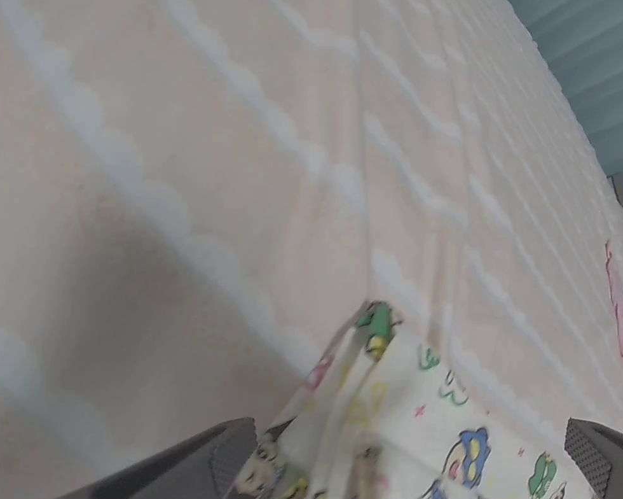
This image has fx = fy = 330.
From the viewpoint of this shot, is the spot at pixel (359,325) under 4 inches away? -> No
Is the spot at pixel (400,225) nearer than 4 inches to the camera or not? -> No
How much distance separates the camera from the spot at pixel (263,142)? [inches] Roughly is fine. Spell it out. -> Seven inches
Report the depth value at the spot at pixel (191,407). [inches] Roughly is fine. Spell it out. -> Five inches
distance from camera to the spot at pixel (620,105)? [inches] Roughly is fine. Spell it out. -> Thirty-five inches
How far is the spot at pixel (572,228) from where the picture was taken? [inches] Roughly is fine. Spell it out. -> Seventeen inches
